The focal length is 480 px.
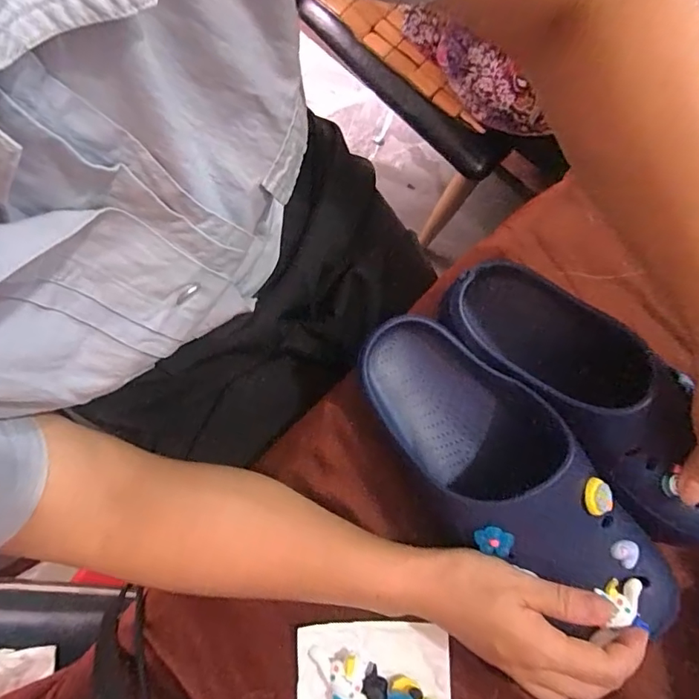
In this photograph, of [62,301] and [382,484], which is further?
[382,484]

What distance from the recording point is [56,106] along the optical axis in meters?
0.162

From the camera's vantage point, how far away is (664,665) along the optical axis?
1.308 ft

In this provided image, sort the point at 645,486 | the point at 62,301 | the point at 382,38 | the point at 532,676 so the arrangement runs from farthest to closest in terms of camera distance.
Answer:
the point at 382,38
the point at 645,486
the point at 532,676
the point at 62,301

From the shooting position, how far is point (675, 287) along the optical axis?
28.6 centimetres

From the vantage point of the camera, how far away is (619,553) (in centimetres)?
34.2

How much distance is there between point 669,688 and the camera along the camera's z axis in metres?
0.394

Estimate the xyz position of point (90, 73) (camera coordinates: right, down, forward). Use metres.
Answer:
(-0.092, -0.098, 0.162)

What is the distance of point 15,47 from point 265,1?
0.340 ft

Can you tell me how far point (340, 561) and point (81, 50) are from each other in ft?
1.044

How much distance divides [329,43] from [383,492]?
0.621 meters

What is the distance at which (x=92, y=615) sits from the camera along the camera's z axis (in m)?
0.543

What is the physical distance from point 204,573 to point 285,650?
0.107 meters

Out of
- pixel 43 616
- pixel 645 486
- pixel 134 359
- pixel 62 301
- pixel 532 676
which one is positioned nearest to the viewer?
pixel 62 301

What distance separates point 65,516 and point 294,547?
0.156 m

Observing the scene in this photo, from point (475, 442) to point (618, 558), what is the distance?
0.118 meters

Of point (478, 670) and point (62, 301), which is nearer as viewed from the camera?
point (62, 301)

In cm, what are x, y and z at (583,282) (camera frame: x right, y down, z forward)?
(20.7, -6.0, 43.3)

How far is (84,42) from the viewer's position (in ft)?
0.498

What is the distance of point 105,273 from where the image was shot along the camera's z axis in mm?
234

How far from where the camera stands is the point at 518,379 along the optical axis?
0.363 meters

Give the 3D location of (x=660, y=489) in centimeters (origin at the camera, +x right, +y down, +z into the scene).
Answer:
(22.3, 10.0, 36.0)

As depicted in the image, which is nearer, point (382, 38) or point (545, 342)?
point (545, 342)
